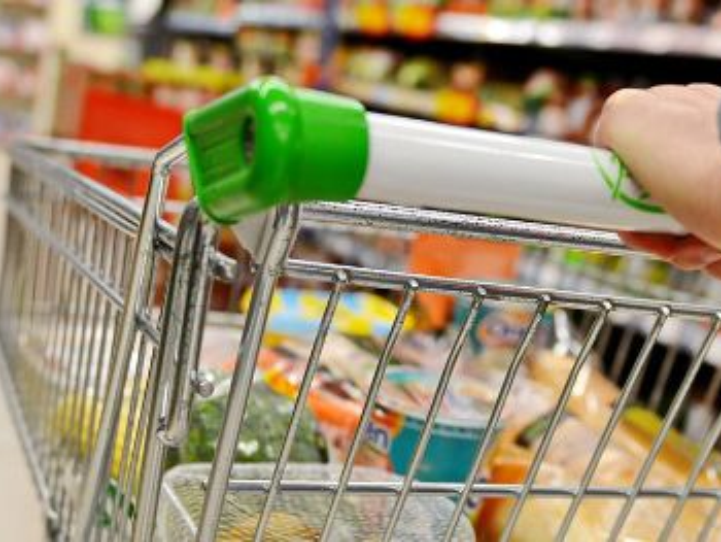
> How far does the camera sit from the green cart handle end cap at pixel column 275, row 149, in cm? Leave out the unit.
74.0
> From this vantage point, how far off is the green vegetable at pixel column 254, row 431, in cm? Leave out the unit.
123.1
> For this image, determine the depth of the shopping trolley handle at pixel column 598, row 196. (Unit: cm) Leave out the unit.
81.3
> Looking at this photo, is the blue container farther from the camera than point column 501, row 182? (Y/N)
Y
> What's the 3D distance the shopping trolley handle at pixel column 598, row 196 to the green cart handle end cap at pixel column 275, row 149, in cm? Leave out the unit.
15.3
